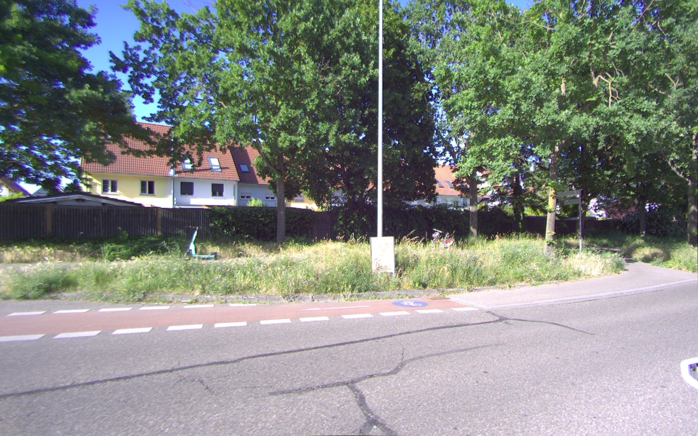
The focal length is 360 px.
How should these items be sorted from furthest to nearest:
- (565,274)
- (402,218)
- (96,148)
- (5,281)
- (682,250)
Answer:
(402,218) > (682,250) > (96,148) > (565,274) > (5,281)

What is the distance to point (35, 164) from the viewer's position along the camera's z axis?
1797 centimetres

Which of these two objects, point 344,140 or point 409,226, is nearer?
point 344,140

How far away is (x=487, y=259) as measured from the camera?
10.1m

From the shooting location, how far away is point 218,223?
17.8 metres

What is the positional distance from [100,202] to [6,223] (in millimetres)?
3188

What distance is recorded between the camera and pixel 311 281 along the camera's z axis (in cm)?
839

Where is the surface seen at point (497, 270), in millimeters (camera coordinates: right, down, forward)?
(4144, 1359, 10160)

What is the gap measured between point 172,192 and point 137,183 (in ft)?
9.15

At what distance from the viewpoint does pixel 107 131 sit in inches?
534

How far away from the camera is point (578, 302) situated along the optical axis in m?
7.13

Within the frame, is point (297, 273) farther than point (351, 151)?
No

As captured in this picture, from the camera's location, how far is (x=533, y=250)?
11.8 meters

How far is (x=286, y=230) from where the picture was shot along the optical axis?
1960 cm

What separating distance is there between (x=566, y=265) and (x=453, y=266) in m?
4.30

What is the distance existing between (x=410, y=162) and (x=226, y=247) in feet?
41.5

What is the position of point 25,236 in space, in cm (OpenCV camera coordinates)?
(-1265, 58, 1391)

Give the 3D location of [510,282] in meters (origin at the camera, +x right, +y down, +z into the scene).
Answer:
(4.16, 1.56, 9.39)

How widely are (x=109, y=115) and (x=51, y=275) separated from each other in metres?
6.36

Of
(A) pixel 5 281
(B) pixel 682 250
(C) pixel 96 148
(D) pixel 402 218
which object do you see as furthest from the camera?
(D) pixel 402 218

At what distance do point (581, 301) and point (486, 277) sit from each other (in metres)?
2.46

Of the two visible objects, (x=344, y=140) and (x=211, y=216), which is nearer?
(x=344, y=140)

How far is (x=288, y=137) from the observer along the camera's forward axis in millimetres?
13106
